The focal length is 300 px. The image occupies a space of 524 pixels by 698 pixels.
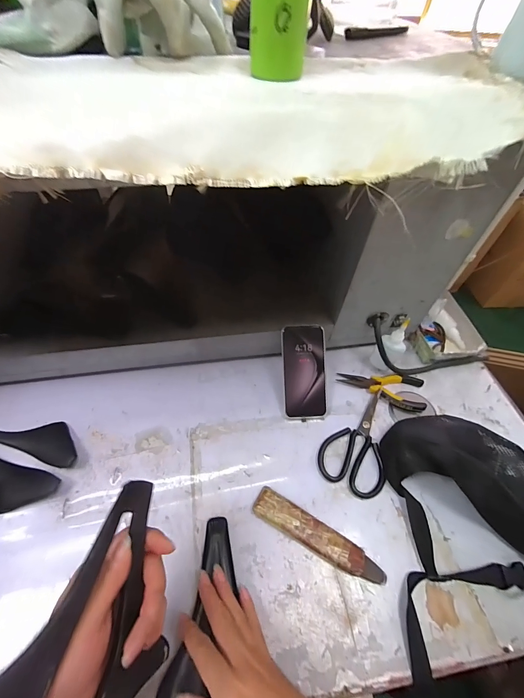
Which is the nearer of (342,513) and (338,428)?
(342,513)

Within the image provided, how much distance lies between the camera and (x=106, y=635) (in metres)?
0.252

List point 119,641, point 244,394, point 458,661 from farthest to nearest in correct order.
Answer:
point 244,394
point 458,661
point 119,641

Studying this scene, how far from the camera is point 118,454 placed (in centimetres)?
49.0

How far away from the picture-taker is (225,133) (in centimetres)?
24.4

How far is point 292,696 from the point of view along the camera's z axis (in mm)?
299

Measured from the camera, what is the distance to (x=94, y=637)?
244mm

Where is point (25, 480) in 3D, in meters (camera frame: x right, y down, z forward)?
(-0.354, 0.197, 0.448)

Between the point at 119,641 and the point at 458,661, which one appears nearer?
the point at 119,641

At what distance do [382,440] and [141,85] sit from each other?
55.3 centimetres

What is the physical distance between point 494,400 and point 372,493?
0.313 m

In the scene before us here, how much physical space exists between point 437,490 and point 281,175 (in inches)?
19.52

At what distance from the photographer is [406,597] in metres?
0.399

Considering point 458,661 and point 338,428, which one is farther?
point 338,428

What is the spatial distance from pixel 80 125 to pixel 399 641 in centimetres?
62.9

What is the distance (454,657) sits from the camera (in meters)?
0.370

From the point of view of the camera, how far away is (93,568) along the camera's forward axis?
0.245m

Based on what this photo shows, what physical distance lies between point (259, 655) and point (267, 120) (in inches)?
20.17

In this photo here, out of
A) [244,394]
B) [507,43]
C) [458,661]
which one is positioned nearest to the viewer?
[507,43]

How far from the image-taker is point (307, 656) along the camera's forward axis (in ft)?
1.202

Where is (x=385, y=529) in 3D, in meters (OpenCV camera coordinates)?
(0.178, 0.260, 0.450)

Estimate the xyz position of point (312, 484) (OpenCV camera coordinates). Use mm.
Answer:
(78, 209, 478)

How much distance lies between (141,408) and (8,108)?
1.417 feet
